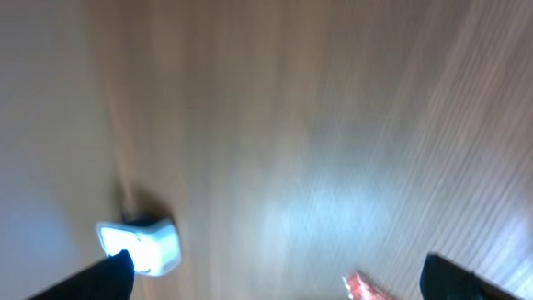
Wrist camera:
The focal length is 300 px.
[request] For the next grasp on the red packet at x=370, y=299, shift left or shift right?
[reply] Right
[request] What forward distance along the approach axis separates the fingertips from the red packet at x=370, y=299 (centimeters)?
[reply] 22.9 cm
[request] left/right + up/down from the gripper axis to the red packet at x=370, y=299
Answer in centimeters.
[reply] 13.1 cm right / 28.7 cm down
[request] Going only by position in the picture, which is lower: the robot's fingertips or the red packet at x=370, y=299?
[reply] The red packet at x=370, y=299
